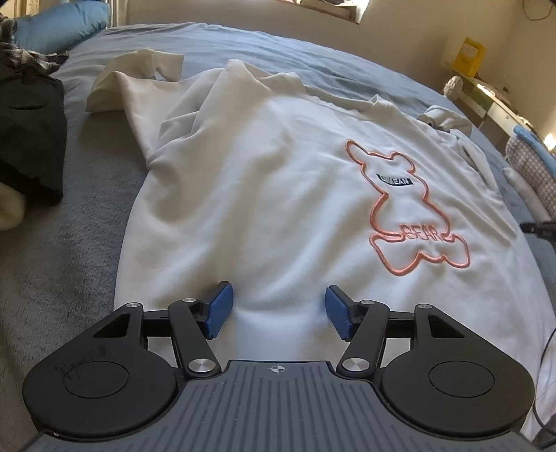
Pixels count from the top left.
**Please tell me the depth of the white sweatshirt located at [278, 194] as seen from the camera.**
0.210 meters

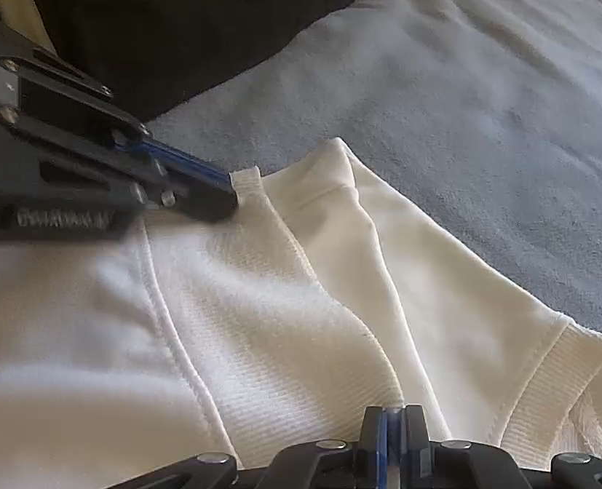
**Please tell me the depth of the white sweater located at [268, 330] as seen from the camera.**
0.164 meters

